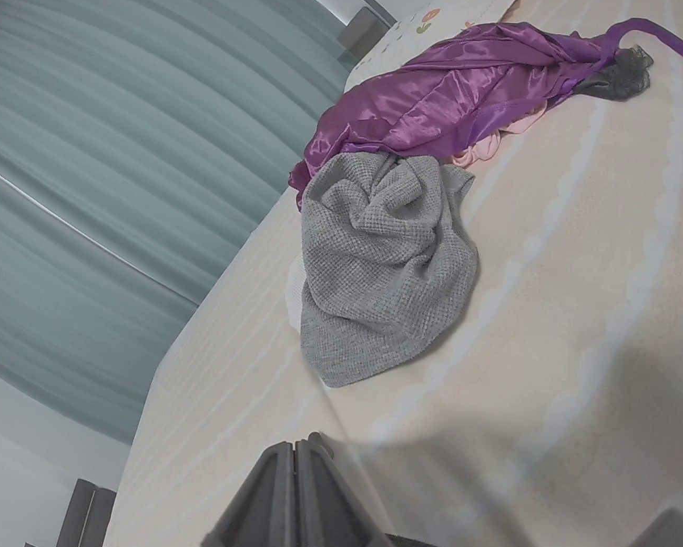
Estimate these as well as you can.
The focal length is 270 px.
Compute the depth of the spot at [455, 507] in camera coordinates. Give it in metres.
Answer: Close to 0.112 metres.
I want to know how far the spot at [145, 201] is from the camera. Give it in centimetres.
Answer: Roughly 114.0 centimetres from the viewpoint.
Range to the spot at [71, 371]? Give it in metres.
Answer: Its depth is about 1.260 metres.
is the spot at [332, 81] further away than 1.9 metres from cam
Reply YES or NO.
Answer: NO
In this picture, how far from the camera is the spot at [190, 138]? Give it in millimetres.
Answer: The camera is 1126 millimetres from the spot at [190, 138].
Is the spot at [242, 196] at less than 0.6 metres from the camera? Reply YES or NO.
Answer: NO
